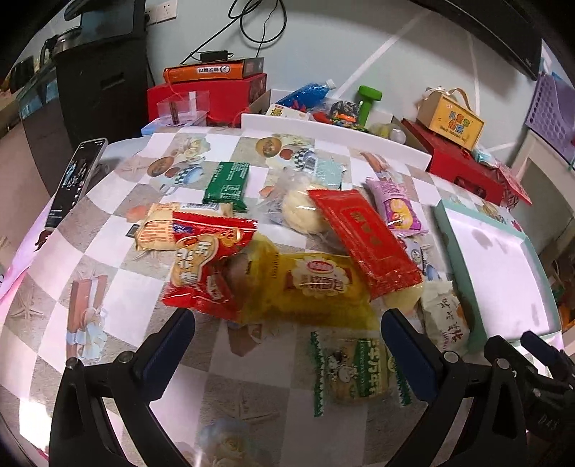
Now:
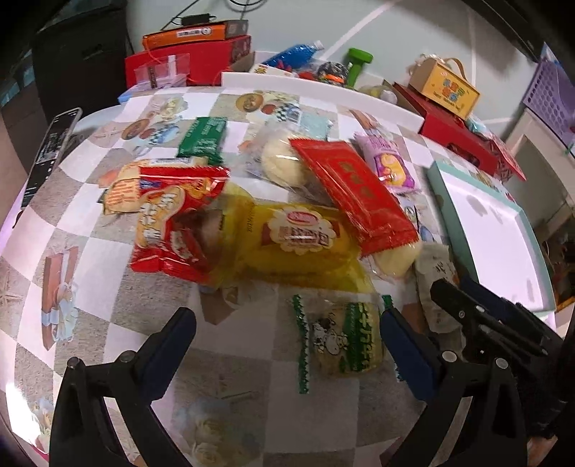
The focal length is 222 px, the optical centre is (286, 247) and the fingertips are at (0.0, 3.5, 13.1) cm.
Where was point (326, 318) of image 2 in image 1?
[339, 352]
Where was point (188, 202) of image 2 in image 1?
[221, 250]
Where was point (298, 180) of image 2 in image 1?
[315, 227]
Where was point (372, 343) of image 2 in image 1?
[379, 373]
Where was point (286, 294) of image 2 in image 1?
[305, 331]
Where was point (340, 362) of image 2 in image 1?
[350, 389]
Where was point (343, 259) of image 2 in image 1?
[355, 302]
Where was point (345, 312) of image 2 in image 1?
[356, 347]
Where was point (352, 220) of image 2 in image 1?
[363, 267]
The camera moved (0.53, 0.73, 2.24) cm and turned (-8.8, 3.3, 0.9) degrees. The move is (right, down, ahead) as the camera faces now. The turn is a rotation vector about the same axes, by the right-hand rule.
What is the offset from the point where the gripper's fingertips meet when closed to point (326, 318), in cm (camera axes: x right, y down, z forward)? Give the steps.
Same point in image 1: (339, 352)
Lens distortion: too large to triangulate
Depth ≈ 12.6 cm
Right of the camera ≈ 2.4 cm
Down from the camera ≈ 4.3 cm
From the fingertips = (right, down, depth) − fingertips = (2.4, 4.3, 12.6) − (0.0, 3.5, 13.1) = (2.4, 0.8, -0.5) cm
Would the fingertips close on that exact spot? maybe
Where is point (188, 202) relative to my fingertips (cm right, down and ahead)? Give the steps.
Same point in image 1: (221, 250)
Lens distortion: too large to triangulate
Depth ≈ 12.1 cm
Right of the camera ≈ -5.8 cm
Down from the camera ≈ -2.7 cm
From the fingertips = (right, down, depth) − fingertips = (-5.8, -2.7, 12.1) − (0.0, 3.5, 13.1) = (-5.8, -6.2, -1.0) cm
Would the fingertips close on that exact spot? no
